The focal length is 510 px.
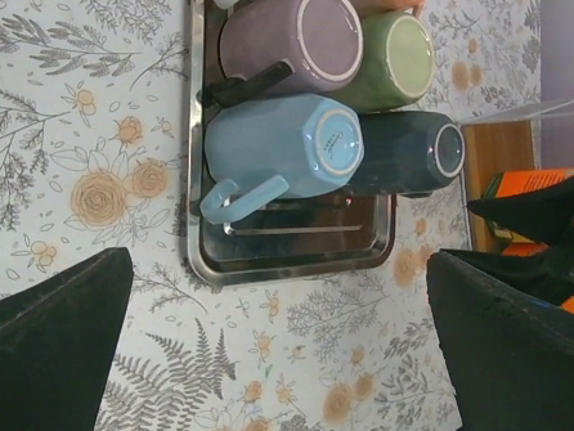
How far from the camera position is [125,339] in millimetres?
375

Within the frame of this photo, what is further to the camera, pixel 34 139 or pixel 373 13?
pixel 373 13

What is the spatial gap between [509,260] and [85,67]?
346mm

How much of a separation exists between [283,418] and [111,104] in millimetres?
322

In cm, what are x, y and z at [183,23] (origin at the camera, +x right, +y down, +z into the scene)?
(-8.2, -15.2, 39.3)

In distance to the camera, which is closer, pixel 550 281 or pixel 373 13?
pixel 550 281

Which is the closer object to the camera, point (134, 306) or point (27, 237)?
point (27, 237)

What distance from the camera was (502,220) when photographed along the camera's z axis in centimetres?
46.2

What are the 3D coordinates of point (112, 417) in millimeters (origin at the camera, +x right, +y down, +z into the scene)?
(-128, 148, 372)

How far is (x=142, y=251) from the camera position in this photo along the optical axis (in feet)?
1.249

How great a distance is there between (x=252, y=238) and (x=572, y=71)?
64.4cm

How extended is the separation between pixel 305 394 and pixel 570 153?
1.879 feet

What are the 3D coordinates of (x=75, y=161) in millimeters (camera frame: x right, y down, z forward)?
(-146, -37, 345)

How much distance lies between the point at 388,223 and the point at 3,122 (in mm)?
384

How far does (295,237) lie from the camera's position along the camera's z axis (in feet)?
1.570

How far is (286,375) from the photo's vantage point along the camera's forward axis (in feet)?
1.576

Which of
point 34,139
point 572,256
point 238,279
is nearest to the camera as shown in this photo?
point 34,139

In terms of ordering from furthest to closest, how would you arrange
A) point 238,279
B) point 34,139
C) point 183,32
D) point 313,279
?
1. point 313,279
2. point 238,279
3. point 183,32
4. point 34,139

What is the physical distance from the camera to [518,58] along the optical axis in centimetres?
75.7

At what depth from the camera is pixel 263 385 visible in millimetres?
463

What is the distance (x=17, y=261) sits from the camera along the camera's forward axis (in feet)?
1.065

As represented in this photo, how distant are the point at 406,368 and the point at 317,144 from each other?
37.2cm

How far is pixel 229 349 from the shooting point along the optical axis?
437 millimetres
